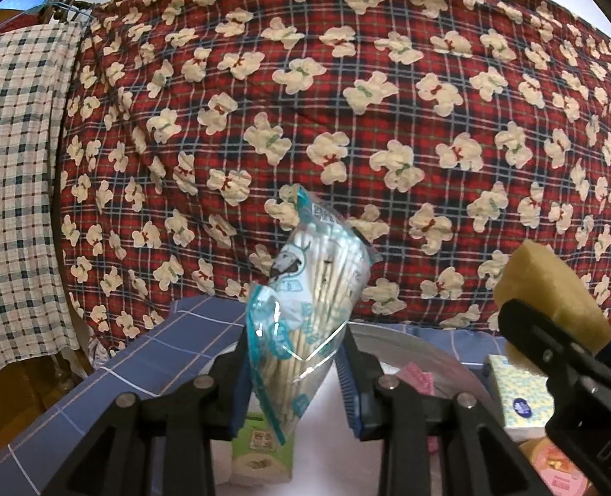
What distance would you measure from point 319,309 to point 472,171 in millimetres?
350

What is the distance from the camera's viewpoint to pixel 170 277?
1.691 ft

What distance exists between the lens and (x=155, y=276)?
51.3 centimetres

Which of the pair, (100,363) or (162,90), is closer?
(162,90)

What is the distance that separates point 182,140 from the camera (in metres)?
0.391

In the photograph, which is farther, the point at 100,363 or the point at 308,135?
the point at 100,363

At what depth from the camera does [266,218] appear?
0.401 meters

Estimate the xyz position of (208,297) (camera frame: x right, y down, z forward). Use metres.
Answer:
(-0.188, 0.095, 0.485)

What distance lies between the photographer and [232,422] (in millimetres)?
62

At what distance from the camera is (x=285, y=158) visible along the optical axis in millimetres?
373

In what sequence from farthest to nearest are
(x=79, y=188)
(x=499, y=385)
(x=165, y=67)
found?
(x=79, y=188), (x=165, y=67), (x=499, y=385)

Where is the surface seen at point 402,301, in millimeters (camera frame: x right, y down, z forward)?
(159, 85, 405)

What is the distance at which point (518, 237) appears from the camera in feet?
1.096

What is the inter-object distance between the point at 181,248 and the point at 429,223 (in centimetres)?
45.1

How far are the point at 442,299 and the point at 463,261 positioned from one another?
0.241ft

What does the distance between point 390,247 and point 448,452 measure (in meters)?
0.345

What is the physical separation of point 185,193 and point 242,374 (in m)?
0.420

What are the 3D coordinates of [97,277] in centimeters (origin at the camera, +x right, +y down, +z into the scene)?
(-53.4, 6.7, 52.4)

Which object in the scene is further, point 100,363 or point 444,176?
point 100,363

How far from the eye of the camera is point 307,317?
0.359 feet

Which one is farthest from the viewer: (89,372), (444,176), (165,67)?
(89,372)

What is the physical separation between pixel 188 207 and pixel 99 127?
1.214 feet

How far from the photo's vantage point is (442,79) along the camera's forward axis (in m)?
0.306
